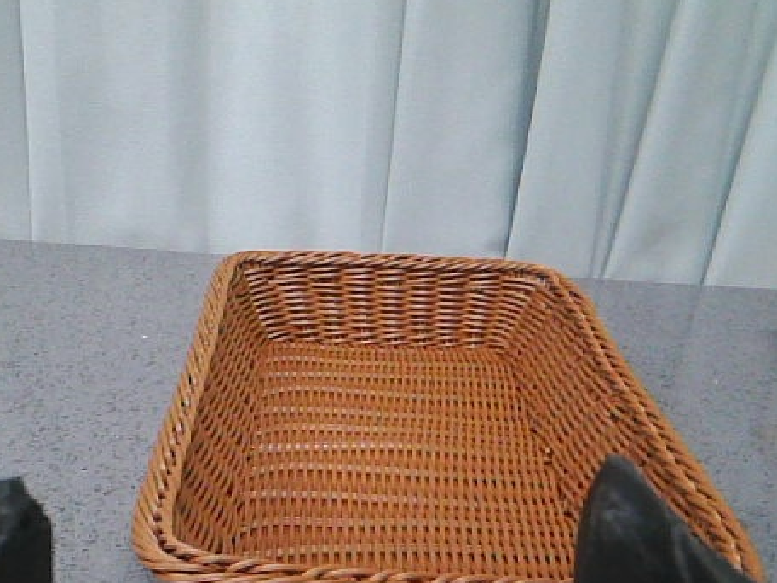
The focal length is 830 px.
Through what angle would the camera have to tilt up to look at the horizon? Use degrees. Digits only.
22
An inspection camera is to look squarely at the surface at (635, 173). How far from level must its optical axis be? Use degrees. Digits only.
4
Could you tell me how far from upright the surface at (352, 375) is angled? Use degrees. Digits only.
89
